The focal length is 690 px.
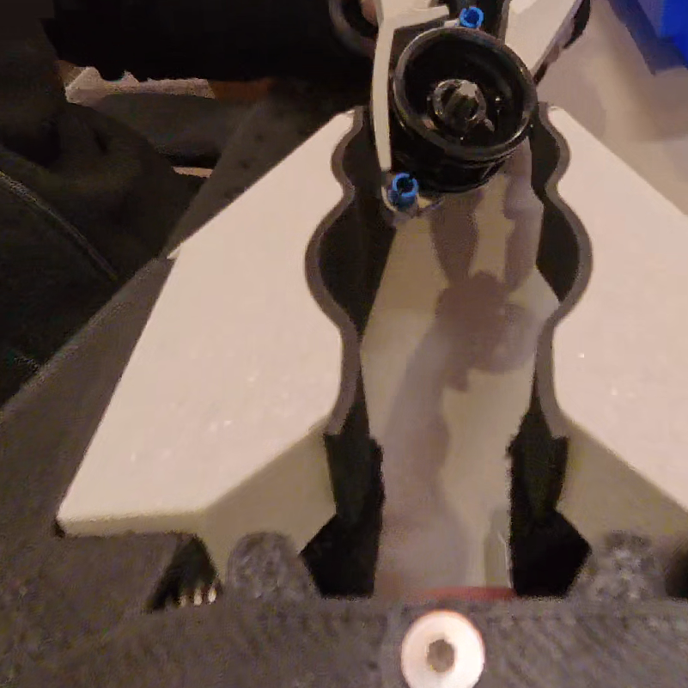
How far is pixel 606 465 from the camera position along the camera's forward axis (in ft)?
0.227

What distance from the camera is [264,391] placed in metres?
0.079

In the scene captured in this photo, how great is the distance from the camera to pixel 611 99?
320 millimetres

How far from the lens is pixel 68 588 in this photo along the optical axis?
0.067 meters

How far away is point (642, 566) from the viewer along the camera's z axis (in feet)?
0.201
